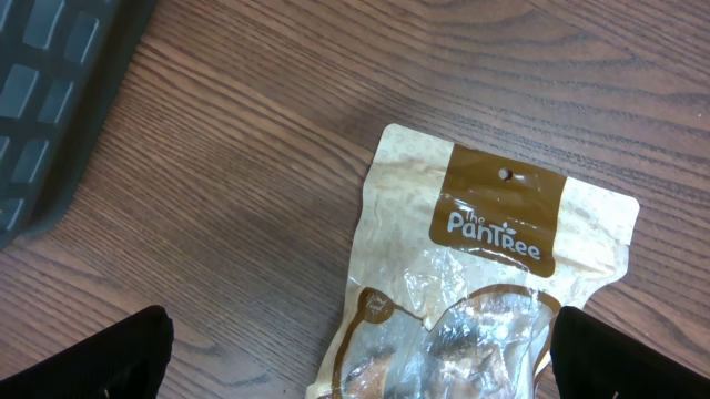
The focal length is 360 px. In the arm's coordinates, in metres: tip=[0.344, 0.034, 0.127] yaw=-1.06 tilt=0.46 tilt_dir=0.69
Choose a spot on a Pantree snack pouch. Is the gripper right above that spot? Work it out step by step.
Pantree snack pouch: pixel (492, 242)
Where the gripper would land: (371, 256)
Offset right in the image ≈ 0.067 m
Offset up in the image ≈ 0.012 m
Image right, in the arm's axes = (cos(yaw), sin(yaw)) = (cos(-1.06), sin(-1.06)) = (0.489, -0.872)
Image up, in the arm's axes = (-sin(yaw), cos(yaw)) = (0.872, 0.489)
Move = offset right · image right + offset up · image up = 0.067 · (0.489, -0.872) + 0.012 · (0.872, 0.489) = (0.043, -0.053) m
Goal = tip + move = (0.344, 0.034) + (0.043, -0.053) = (0.387, -0.019) m
Length of the move = √(0.043² + (-0.053)²) = 0.068 m
Lined up (within 0.02 m)? 0.068 ≥ 0.02, so no
